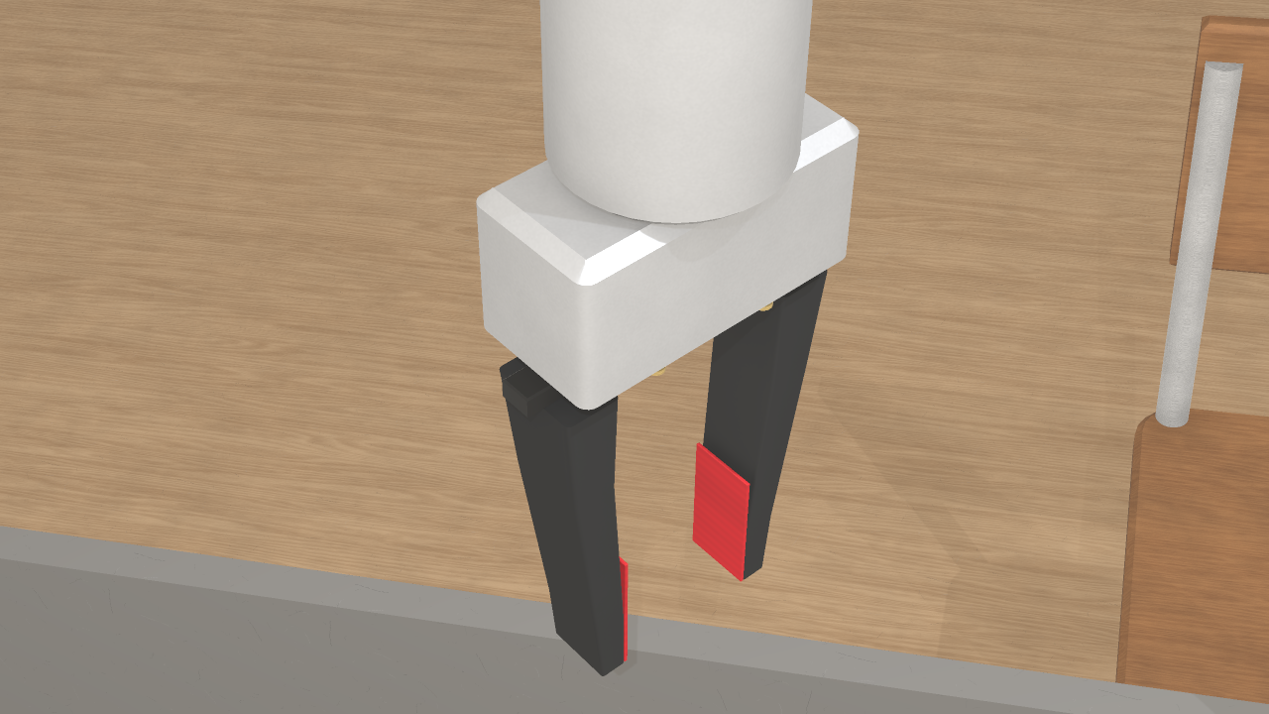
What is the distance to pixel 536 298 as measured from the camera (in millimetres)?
427

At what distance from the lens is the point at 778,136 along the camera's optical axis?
1.350ft

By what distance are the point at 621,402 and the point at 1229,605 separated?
1.06 metres

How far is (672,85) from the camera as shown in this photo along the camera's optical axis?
0.39 meters

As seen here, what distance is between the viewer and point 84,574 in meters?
0.91

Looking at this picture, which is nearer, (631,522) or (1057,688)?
(1057,688)

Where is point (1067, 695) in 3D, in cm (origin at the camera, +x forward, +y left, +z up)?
(81.8, -17.9, -14.0)

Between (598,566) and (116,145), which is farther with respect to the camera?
(116,145)

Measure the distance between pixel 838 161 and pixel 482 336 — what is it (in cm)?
217.8

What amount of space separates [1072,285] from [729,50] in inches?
90.60

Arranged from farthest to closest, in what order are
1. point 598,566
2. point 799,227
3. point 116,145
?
1. point 116,145
2. point 598,566
3. point 799,227

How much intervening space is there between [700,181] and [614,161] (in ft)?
0.06

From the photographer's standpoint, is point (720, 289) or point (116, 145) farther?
point (116, 145)

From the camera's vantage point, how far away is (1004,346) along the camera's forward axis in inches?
99.57

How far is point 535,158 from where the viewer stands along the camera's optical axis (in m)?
2.93

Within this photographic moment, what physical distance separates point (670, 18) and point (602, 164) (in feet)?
0.14

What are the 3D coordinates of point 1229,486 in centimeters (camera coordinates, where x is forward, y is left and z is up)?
(165.7, -50.0, -10.9)

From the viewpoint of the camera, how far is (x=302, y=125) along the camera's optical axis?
3.04 m

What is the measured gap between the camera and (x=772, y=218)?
1.452 ft

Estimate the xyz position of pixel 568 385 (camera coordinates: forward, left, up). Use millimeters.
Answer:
(434, 15, -6)

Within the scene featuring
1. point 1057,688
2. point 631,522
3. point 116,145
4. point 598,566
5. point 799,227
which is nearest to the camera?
point 799,227

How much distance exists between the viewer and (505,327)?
0.45 meters

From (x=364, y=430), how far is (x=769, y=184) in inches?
82.61
